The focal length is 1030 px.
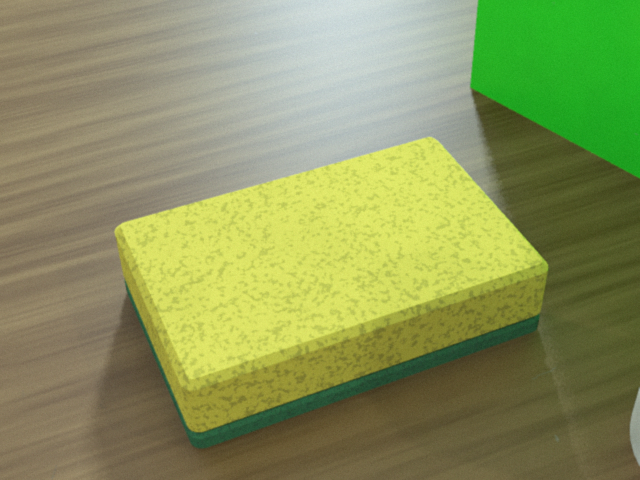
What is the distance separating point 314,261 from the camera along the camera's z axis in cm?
28.6

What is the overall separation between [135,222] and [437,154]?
0.096m

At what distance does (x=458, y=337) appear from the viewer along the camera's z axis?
11.26 inches

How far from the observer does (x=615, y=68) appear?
0.340 meters

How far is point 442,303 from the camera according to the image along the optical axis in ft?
0.902

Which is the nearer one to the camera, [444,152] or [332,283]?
[332,283]

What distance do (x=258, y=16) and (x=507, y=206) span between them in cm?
15.8

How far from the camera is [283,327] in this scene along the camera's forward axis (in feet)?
0.878

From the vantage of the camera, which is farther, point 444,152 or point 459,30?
point 459,30

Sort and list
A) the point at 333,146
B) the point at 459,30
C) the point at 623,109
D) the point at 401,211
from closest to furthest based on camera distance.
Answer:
the point at 401,211 → the point at 623,109 → the point at 333,146 → the point at 459,30

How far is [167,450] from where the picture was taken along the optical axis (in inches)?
10.69

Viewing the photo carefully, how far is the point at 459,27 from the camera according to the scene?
0.432 m

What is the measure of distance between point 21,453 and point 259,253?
0.083 metres

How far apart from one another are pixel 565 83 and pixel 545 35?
1.8 cm

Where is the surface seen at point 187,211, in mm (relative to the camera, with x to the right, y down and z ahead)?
(-39, -8, 304)

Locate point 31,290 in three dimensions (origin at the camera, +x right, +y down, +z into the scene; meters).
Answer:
(-0.089, 0.016, 0.318)

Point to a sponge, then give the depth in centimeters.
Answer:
[325,286], 27.9 centimeters

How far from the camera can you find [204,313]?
0.892ft
